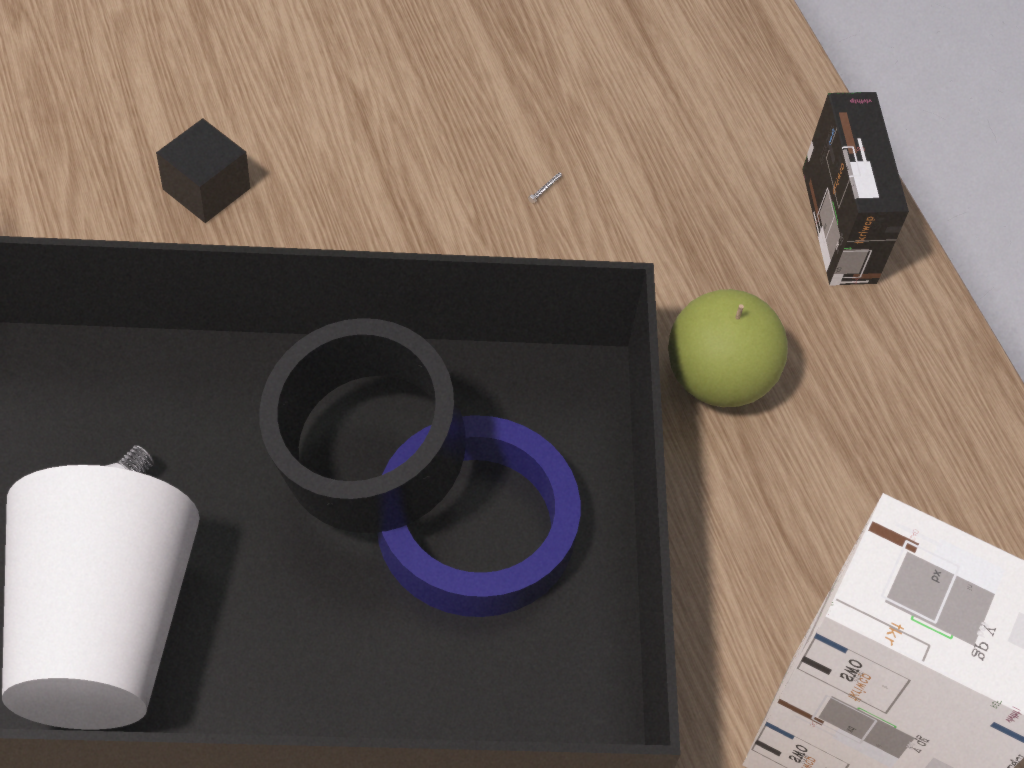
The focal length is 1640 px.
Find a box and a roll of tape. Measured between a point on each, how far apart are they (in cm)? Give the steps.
Box: pixel (854, 188), depth: about 88.2 cm
Roll of tape: pixel (335, 368), depth: about 81.8 cm
Offset across the image: about 28.9 cm
Depth offset = 88.2 - 81.8 = 6.4 cm
Total distance = sqrt(offset across the image^2 + depth offset^2) = sqrt(28.9^2 + 6.4^2) = 29.6 cm
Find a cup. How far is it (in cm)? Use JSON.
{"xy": [90, 592], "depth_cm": 71.3}
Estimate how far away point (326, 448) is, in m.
0.850
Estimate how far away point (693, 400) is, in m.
0.885
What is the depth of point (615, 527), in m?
0.837
